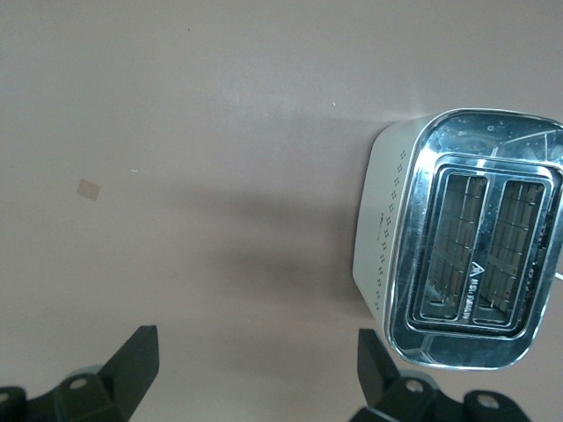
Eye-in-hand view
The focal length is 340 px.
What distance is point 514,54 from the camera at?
0.453m
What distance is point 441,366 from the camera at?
0.332m
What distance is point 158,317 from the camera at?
0.520m
